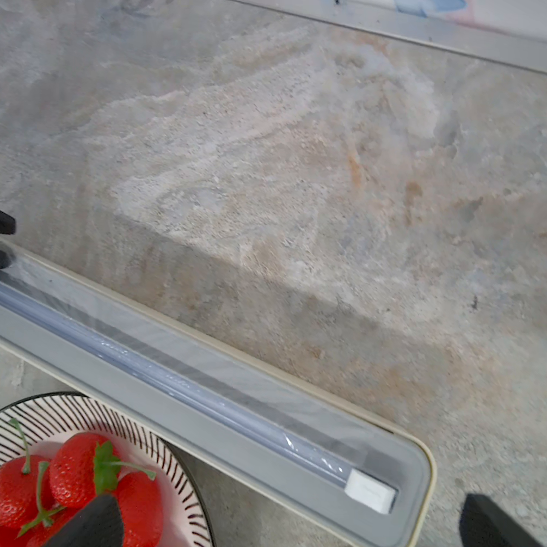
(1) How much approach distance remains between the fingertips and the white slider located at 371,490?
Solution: approximately 48 mm
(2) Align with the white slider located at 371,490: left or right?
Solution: right
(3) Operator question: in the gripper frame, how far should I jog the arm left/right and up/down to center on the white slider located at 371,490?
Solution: right by 31 mm, down by 52 mm
